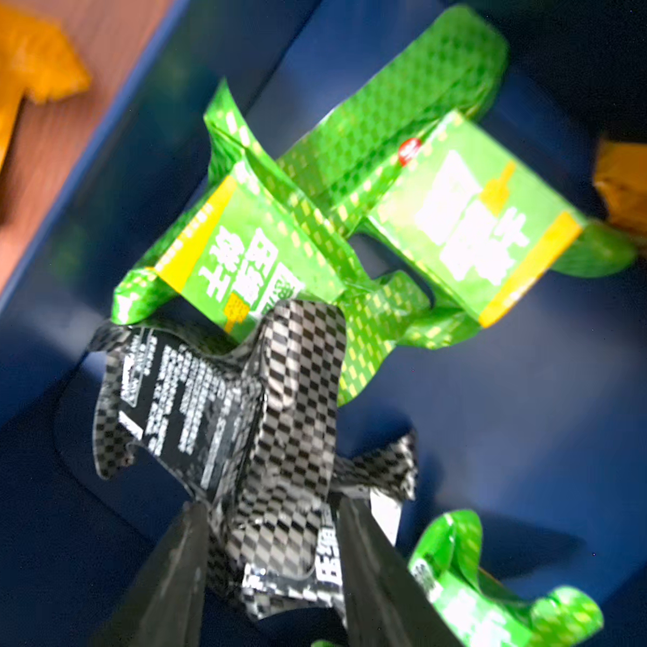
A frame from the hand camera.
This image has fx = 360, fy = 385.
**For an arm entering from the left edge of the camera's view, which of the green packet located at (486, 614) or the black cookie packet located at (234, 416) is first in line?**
The black cookie packet.

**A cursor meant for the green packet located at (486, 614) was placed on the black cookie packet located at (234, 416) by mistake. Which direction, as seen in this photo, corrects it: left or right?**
Right.

